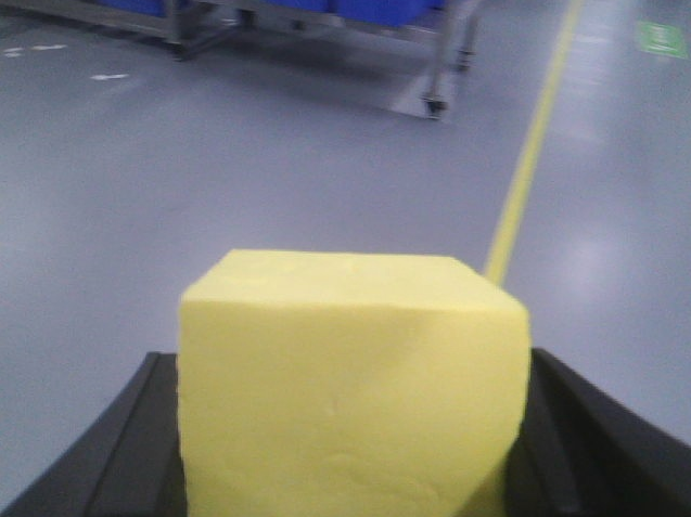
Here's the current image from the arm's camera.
- Locate a yellow foam block with one point. Not visible? Then just say "NOT_FOUND".
- (352, 378)
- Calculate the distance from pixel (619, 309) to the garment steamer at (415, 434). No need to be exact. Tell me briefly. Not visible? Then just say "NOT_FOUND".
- NOT_FOUND
- From the camera, how far is pixel (187, 147)? No need to be exact. Tell me briefly.
- I'd estimate 7 feet.
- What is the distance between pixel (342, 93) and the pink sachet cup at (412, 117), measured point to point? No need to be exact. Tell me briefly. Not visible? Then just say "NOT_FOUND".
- NOT_FOUND
